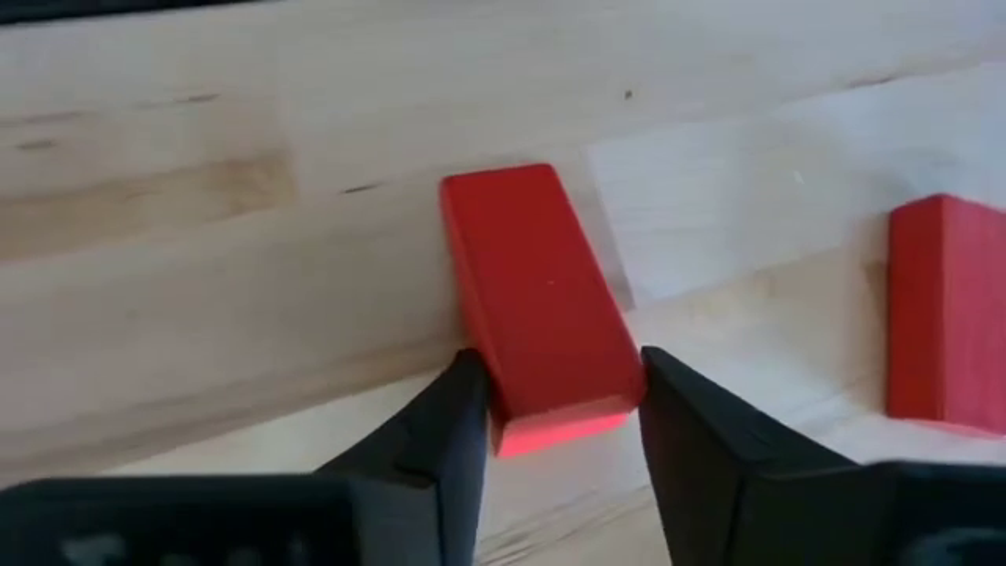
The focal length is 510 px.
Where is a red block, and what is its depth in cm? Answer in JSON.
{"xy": [948, 230], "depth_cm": 13.2}
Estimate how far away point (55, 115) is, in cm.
10.5
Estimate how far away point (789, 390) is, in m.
0.13
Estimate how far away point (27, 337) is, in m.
0.10
